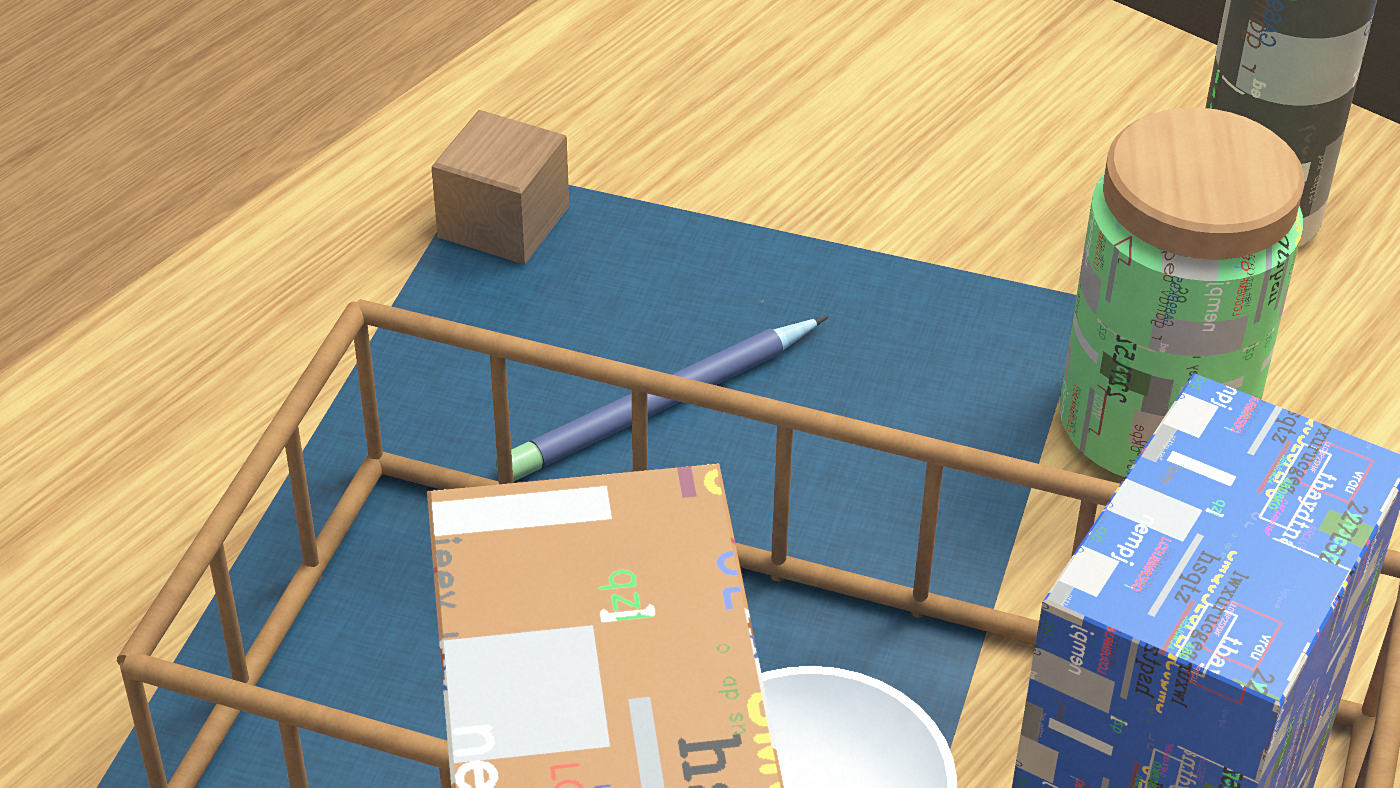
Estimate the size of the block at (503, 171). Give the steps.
Real size ~ 5.1 cm
Edges: (480, 249), (519, 122)
Size in the image = sqrt((519 - 480)**2 + (249 - 122)**2) = 133 px
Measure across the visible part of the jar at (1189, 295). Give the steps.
Real size ~ 6.8 cm
Edges: (1079, 278), (1282, 311)
Size in the image = sqrt((1282 - 1079)**2 + (311 - 278)**2) = 206 px
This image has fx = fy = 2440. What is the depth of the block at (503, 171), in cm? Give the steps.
Distance = focal length * real size / size in the image = 2440 * 5.1 / 133 = 93.6 cm
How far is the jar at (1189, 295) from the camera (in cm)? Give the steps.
Distance = focal length * real size / size in the image = 2440 * 6.8 / 206 = 80.5 cm
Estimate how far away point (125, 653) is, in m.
0.70
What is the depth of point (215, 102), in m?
2.16
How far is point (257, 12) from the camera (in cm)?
225.3
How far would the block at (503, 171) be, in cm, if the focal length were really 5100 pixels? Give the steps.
Distance = focal length * real size / size in the image = 5100 * 5.1 / 133 = 195.6 cm
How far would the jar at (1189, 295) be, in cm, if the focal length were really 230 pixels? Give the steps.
Distance = focal length * real size / size in the image = 230 * 6.8 / 206 = 7.6 cm
